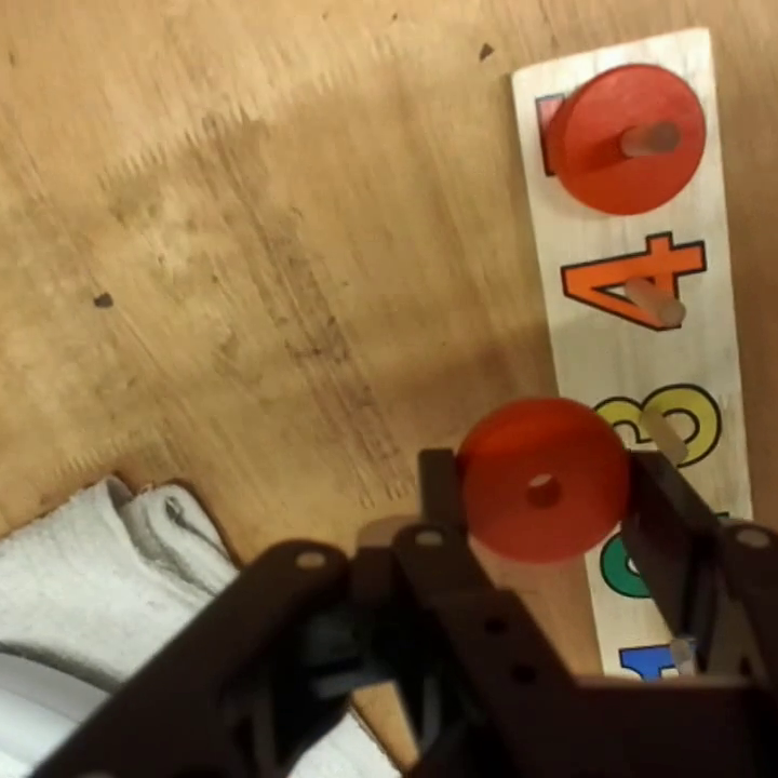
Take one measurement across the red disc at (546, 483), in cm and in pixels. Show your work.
Real size ≈ 3.4 cm
Edges: (535, 398), (556, 560)
Size in the image = √((556 − 535)² + (560 − 398)²) = 163 px
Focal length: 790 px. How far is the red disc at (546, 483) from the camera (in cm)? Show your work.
Distance = focal length × real size ÷ size in the image = 790 × 3.4 ÷ 163 = 16.5 cm
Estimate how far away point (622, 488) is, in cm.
16.4
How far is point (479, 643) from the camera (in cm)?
9.3
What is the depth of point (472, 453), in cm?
16.3
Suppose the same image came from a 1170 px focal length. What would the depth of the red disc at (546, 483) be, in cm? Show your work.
Distance = focal length × real size ÷ size in the image = 1170 × 3.4 ÷ 163 = 24.4 cm
